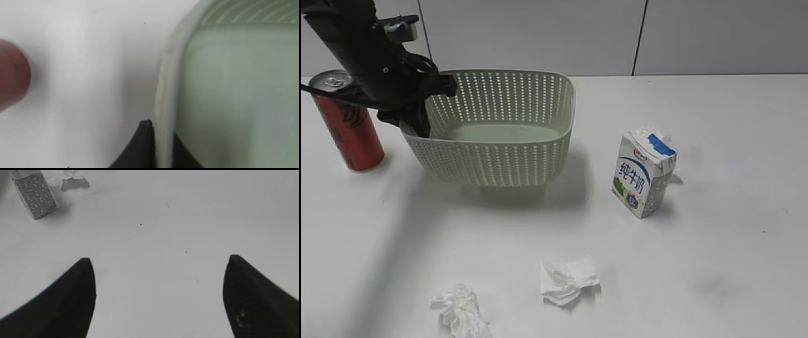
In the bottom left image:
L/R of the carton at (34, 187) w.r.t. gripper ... left
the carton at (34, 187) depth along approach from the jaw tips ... 26.3 cm
